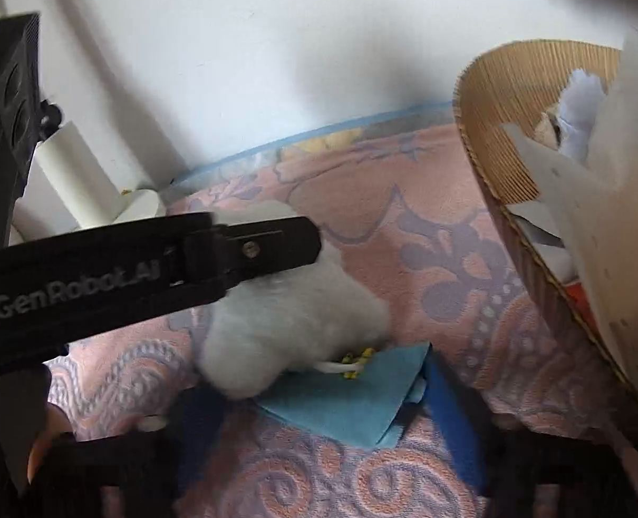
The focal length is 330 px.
1. Camera-to-surface at (460, 142) range?
About 7.8 inches
2. Quick one: the surface at (470, 192) or the surface at (503, 411), which is farther out from the camera?
The surface at (470, 192)
3. Report the depth value at the surface at (254, 449).
About 4.4 inches
4. Work out how far the surface at (509, 394) is from the camera's viewpoint.
About 3.8 inches
5. what is distance of the surface at (580, 410) to the camera
About 3.2 inches
6. The surface at (470, 192) and the surface at (503, 411): distance?
About 4.6 inches
7. Estimate the distance between the camera and the surface at (367, 11).
About 7.2 inches
